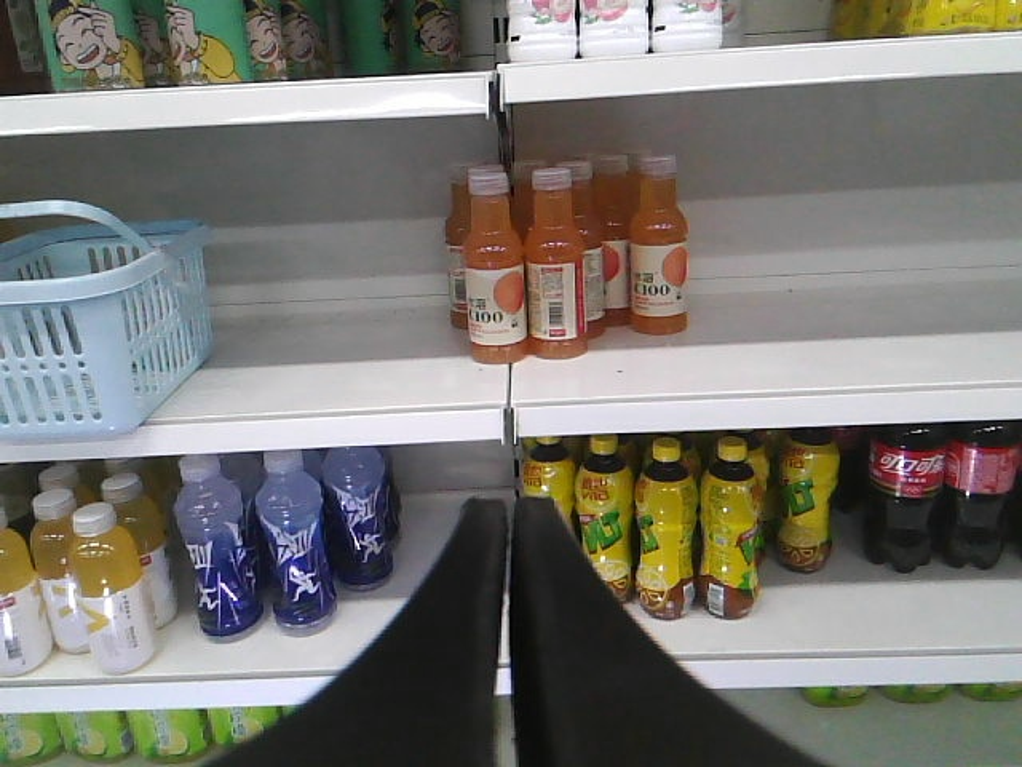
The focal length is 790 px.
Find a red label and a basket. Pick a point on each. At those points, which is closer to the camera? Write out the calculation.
Red label: at (903, 472), depth ~ 90.4 cm
Basket: at (104, 310), depth ~ 67.8 cm
Depths: 67.8 < 90.4
Closer to the camera: basket
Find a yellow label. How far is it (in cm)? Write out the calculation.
Pixel: (545, 478)
Edges: (522, 492), (574, 492)
Span in the image = 574 - 522 = 52 px
Real span ~ 5.9 cm
Depth = focal length * real span / span in the image = 790 * 5.9 / 52 = 89.6 cm
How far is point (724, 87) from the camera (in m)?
0.633
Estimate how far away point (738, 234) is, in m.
1.033
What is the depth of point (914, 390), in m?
0.725
